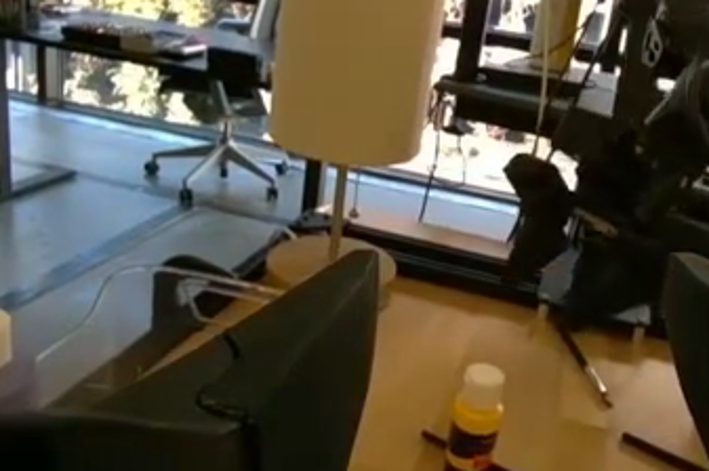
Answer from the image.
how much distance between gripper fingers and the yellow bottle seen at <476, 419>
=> It's 0.384 m.
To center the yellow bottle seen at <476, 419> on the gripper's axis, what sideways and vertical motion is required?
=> Go 0.002 m right and 0.266 m down.
